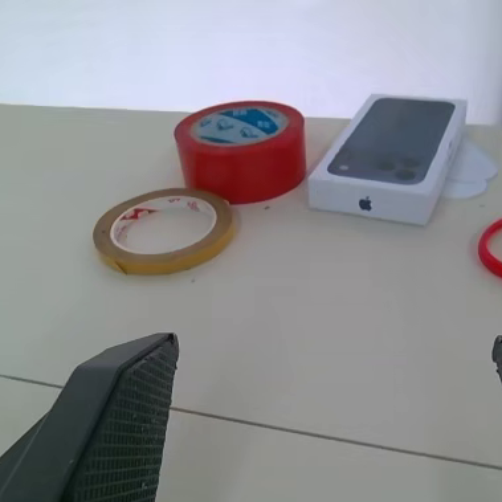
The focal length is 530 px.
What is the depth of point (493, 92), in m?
0.81
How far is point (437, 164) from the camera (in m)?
0.40
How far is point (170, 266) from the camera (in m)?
0.36
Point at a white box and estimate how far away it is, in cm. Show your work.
Pixel: (400, 146)
Edges: (331, 145), (450, 164)
Span in the image = √((450 - 331)² + (164 - 145)²) = 121 px
Physical span ≈ 9.8 cm
Distance = focal length · physical span / span in the image = 530 · 9.8 / 121 = 42.9 cm
